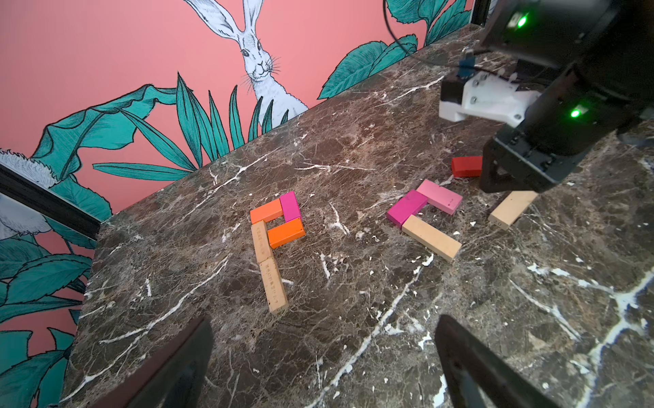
Only counting the approach direction, the tan block at (x=444, y=245) is forward of the fingertip plane by 186 millimeters.
From the end effector fingertips to the pink block at (x=444, y=199) it is 318 millimeters.
The magenta block at (x=289, y=201) lies at roughly 421 millimeters from the camera.
With the gripper as reference, the magenta block at (x=289, y=201) sits to the left.
To reach the red block at (x=466, y=166), the hand has to go right.
The red block at (x=466, y=166) lies at roughly 372 millimeters from the camera.
